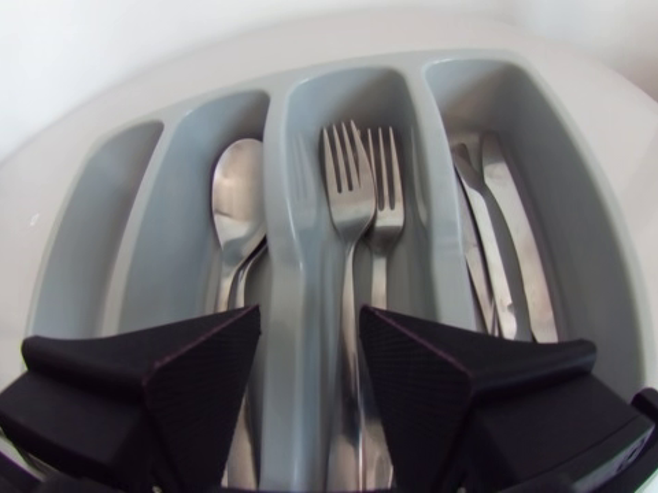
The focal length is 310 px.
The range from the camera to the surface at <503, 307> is 11.7 cm.
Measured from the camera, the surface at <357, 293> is 13.5 cm away.
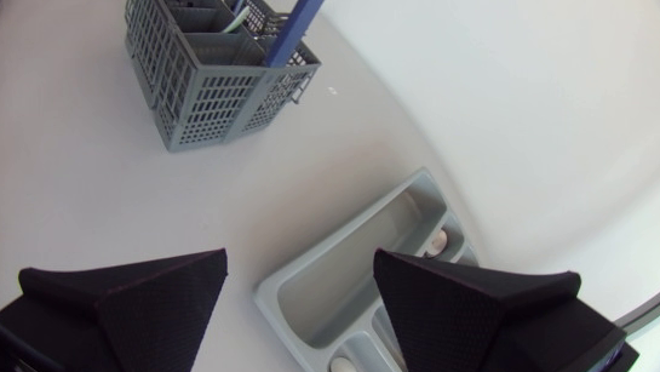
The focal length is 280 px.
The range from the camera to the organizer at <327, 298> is 27.8 cm.
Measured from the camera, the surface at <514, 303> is 4.2 cm away.
